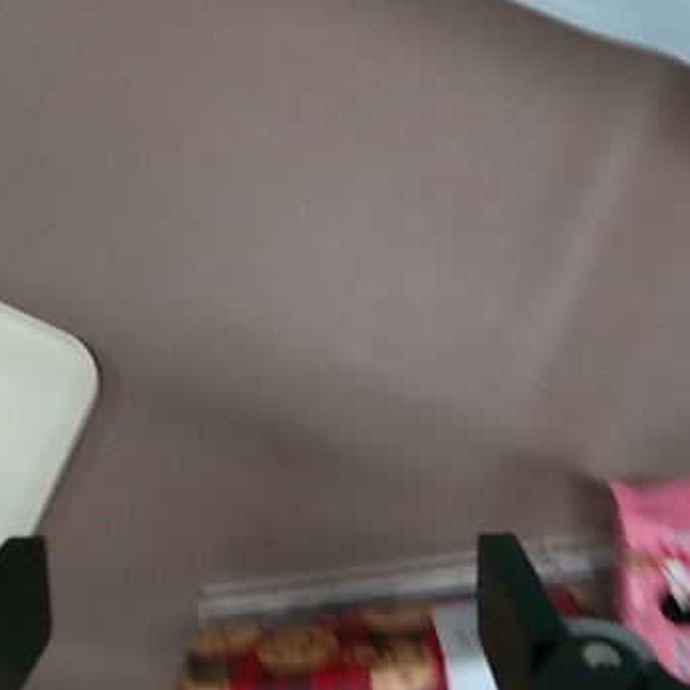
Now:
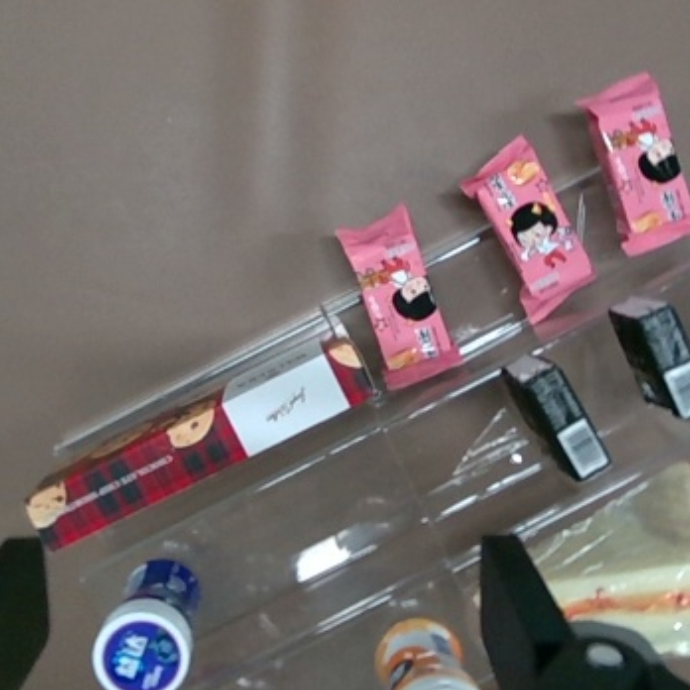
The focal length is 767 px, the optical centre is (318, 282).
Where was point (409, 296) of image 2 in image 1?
[684, 602]
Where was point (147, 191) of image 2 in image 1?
[398, 352]
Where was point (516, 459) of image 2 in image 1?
out of view
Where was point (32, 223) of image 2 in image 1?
[261, 342]
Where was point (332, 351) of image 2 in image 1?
hidden
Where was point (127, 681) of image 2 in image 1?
out of view
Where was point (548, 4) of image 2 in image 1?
out of view
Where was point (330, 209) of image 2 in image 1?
[591, 442]
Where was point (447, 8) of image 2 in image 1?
out of view
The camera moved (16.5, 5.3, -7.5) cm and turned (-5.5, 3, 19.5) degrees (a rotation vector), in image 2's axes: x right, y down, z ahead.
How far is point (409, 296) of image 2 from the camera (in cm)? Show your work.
In image 1: (684, 602)
Lens distortion: small
Without the rotation = (684, 602) rotated by (5.5, -3, -19.5) degrees = (696, 388)
Disparity in x = 696 - 409 = 287 px
Pixels from centre = 696 - 318 = 378 px
Depth = (focal length × move right - pixels from centre × move ahead) / disparity = (767 × 16.5 - 378 × (-7.5)) / 287 = (12655.5 - (-2835)) / 287 = 15490.5 / 287 = 54.0 cm
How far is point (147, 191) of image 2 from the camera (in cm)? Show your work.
In image 1: (398, 352)
Lens distortion: small
Without the rotation = (398, 352) rotated by (5.5, -3, -19.5) degrees = (364, 256)
Disparity in x = 364 - 147 = 217 px
Pixels from centre = 364 - 318 = 46 px
Depth = (focal length × move right - pixels from centre × move ahead) / disparity = (767 × 16.5 - 46 × (-7.5)) / 217 = (12655.5 - (-345)) / 217 = 13000.5 / 217 = 59.9 cm
